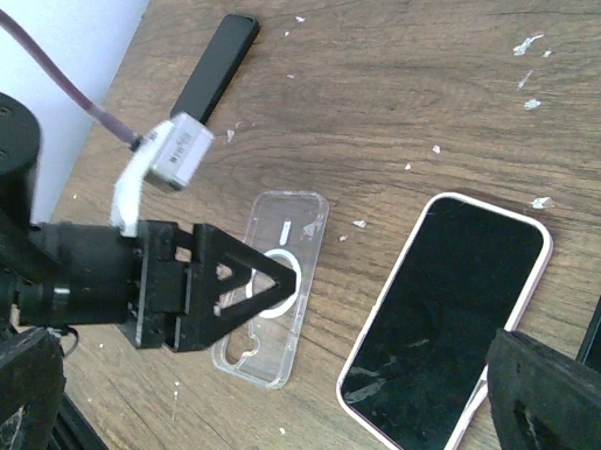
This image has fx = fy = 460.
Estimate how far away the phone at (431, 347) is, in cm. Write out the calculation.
Physical size ≈ 15.0 cm
Edge pixels: (384, 442), (500, 209)
Apparent size = sqrt((500 - 384)^2 + (442 - 209)^2) = 260 px
Depth = focal length * physical size / apparent size = 460 * 15.0 / 260 = 26.5 cm
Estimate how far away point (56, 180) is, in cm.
76.3
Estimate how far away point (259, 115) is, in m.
0.458
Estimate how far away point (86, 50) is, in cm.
76.4
